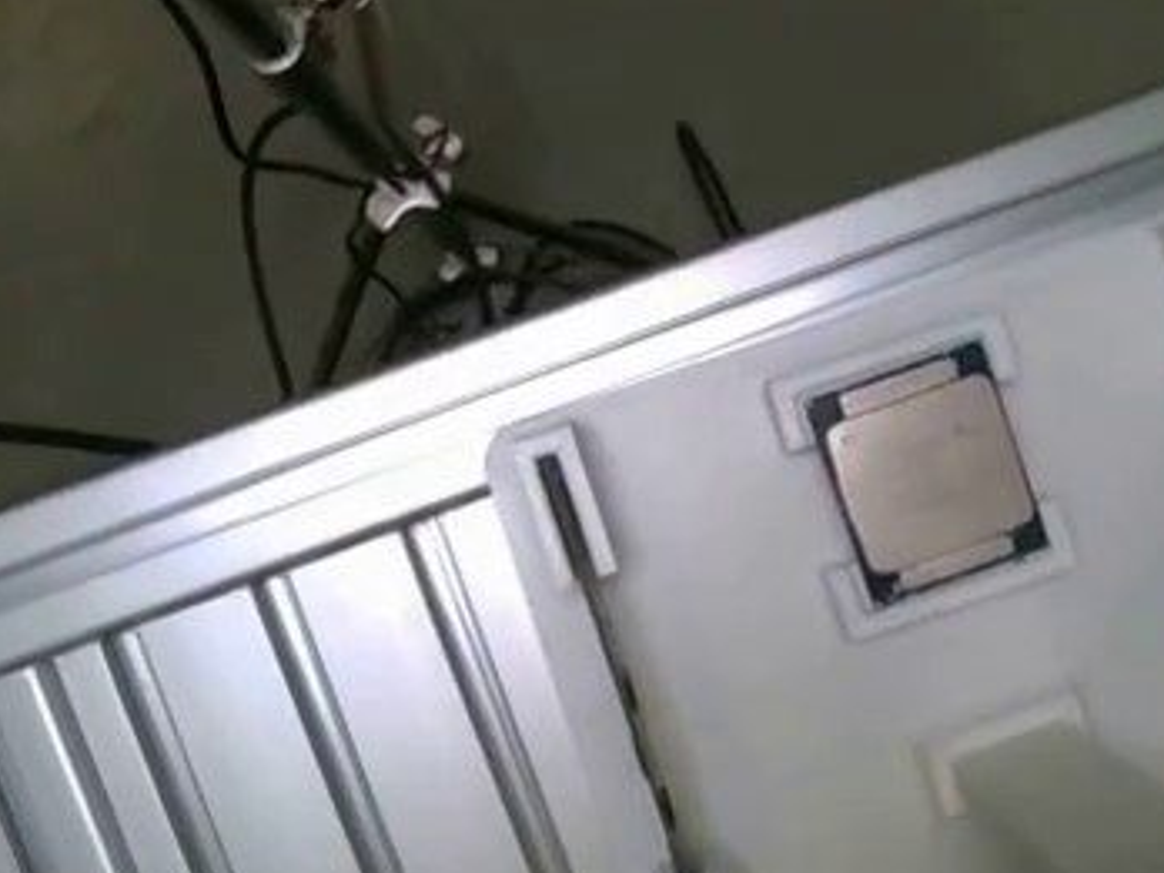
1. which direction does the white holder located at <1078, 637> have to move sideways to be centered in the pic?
Left.
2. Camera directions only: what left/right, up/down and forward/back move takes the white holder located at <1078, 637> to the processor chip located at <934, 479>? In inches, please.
Left: 1.5 inches; up: 1.5 inches; back: 0.6 inches.
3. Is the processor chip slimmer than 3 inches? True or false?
True.
